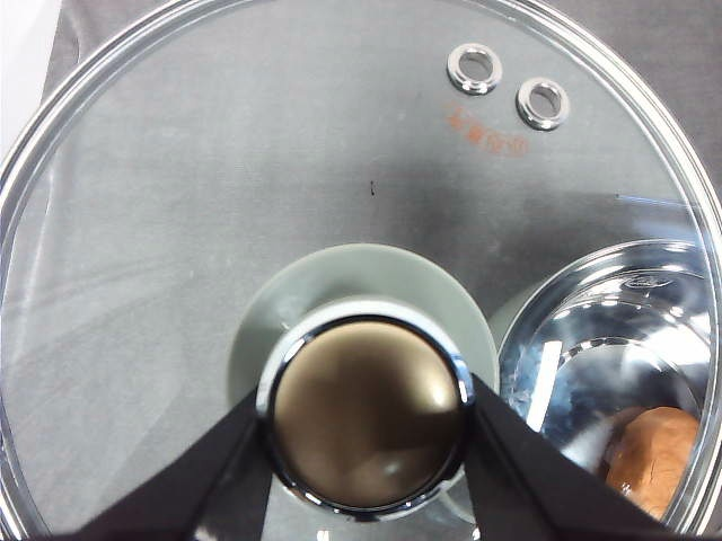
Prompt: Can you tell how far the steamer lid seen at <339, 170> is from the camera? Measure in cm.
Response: 52.6 cm from the camera.

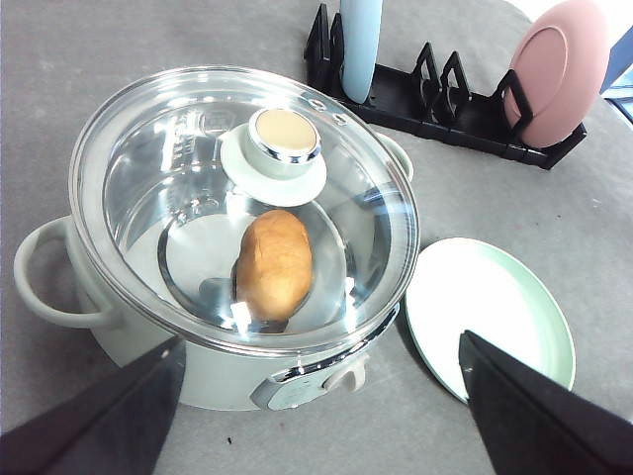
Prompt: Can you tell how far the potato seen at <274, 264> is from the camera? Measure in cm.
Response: 33.1 cm from the camera.

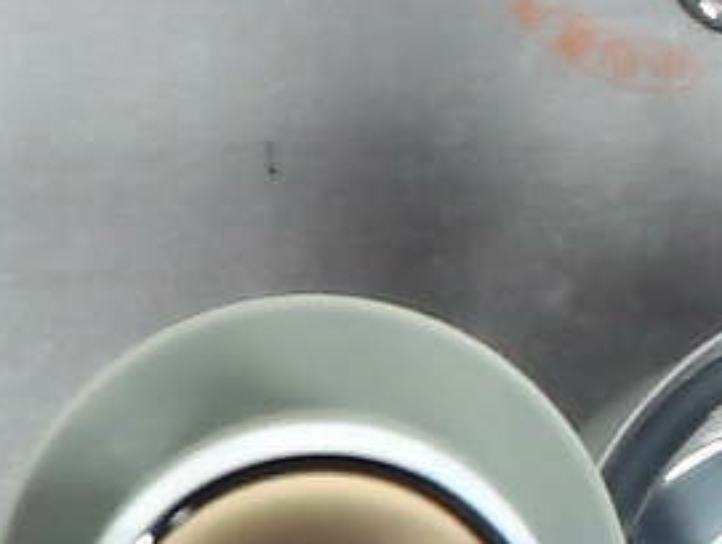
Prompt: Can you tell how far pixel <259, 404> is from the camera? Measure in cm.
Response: 12.0 cm from the camera.

